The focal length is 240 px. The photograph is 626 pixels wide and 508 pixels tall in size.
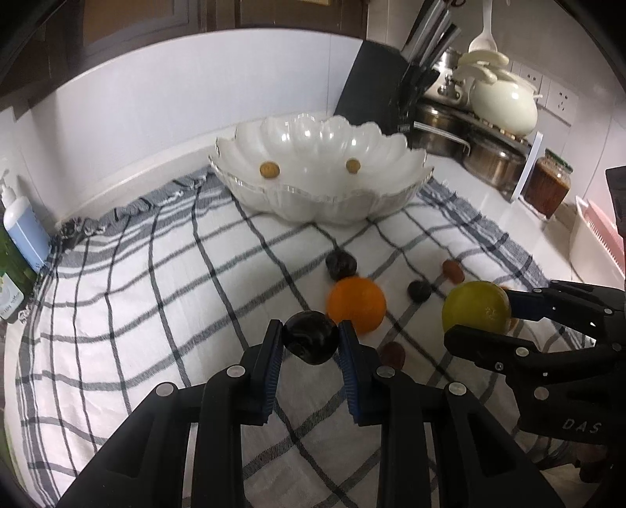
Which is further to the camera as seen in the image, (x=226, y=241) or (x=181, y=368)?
(x=226, y=241)

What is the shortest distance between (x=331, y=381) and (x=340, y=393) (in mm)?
11

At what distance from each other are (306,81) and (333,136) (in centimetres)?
15.2

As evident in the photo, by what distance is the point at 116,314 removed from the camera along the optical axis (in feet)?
0.592

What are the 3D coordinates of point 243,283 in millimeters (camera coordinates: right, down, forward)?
(-61, 17, 213)

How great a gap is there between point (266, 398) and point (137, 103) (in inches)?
16.06

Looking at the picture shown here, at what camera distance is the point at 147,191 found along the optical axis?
315mm

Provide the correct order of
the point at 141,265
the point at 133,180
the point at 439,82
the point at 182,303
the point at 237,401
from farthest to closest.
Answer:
the point at 439,82 > the point at 133,180 > the point at 141,265 > the point at 182,303 > the point at 237,401

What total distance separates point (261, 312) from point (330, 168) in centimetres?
25.7

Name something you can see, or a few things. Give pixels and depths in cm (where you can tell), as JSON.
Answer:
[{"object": "pink-and-white rack", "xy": [599, 238]}, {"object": "white pot", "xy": [503, 106]}, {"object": "dark plum", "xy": [311, 341], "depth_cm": 11.1}, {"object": "checked cloth", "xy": [157, 297], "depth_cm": 19.8}, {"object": "jar", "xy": [546, 188]}, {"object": "white scalloped bowl", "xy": [325, 195]}]

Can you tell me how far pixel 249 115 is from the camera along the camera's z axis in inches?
14.56

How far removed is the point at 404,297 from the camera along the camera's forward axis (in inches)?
8.16

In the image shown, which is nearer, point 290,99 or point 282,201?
point 282,201

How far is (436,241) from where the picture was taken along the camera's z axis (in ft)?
0.854

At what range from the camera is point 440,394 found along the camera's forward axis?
67 mm

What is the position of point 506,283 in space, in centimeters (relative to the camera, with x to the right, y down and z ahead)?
(23.8, 2.1, 21.9)

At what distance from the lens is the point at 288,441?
12.7 centimetres

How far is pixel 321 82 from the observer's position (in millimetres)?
399
